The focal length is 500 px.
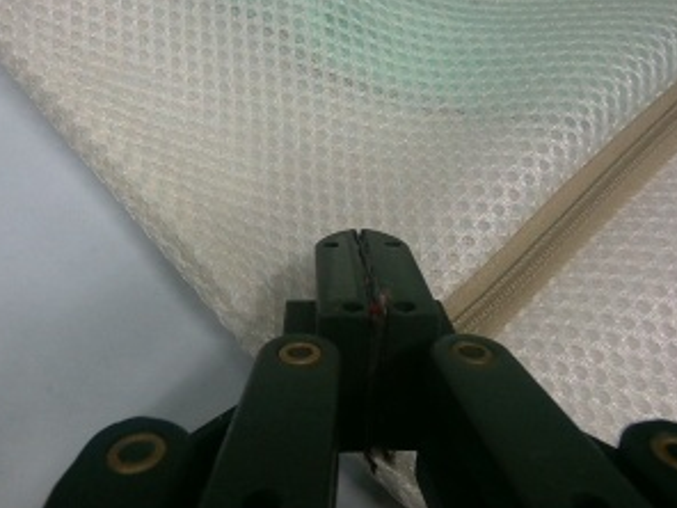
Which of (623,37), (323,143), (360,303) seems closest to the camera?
(360,303)

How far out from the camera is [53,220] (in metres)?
0.114

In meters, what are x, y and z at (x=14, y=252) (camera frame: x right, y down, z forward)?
(-0.075, 0.000, 0.110)

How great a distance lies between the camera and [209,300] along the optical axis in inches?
4.28

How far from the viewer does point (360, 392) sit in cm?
7.6

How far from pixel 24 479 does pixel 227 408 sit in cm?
4.1

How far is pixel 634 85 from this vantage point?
131mm

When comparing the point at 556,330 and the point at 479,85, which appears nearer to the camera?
the point at 556,330

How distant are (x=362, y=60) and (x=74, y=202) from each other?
0.280 feet

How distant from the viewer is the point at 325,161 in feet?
0.380

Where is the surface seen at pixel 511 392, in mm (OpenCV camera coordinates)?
(21, 17, 63)

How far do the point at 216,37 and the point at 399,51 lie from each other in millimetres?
50

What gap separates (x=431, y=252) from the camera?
4.04 inches

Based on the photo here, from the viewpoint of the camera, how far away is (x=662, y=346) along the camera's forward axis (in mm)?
104

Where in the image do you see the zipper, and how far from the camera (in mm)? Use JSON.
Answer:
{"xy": [616, 175], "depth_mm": 122}

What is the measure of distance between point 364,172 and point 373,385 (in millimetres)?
54

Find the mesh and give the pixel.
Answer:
(307, 131)

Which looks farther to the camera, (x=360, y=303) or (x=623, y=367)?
(x=623, y=367)

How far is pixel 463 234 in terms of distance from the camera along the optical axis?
0.341ft
